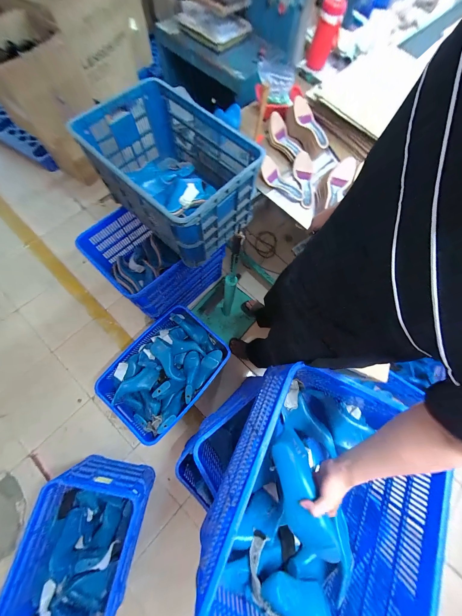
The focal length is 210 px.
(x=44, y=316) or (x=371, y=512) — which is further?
(x=44, y=316)

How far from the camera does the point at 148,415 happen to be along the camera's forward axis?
3.599 ft

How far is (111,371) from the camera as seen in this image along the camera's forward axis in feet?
3.56

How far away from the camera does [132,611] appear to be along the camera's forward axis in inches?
40.02

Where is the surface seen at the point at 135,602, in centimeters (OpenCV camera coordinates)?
(-46.9, 143.9, 103.0)

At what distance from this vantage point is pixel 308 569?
0.57 m

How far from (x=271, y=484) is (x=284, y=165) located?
1.24 m

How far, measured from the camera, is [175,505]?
48.35 inches

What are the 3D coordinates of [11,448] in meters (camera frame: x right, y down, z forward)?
(-1.329, 0.850, 1.278)

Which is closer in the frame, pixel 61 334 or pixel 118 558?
pixel 118 558

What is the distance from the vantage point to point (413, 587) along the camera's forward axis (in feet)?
1.49

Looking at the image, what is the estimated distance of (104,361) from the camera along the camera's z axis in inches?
57.94

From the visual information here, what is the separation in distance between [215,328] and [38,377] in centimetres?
125.3

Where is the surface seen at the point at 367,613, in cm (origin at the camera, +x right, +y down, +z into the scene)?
(32.7, 73.5, 50.6)

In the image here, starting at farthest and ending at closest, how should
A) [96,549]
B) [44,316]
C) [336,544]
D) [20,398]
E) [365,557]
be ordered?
1. [44,316]
2. [20,398]
3. [96,549]
4. [365,557]
5. [336,544]

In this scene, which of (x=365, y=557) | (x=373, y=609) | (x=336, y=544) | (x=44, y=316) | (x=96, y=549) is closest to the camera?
(x=336, y=544)

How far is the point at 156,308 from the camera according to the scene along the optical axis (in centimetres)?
114.8

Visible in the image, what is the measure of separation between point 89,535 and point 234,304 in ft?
4.72

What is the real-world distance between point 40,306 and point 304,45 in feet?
7.52

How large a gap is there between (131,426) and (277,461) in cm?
82.1

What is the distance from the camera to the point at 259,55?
1.12m

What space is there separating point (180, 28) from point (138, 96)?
0.77 m

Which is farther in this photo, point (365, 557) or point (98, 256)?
point (98, 256)
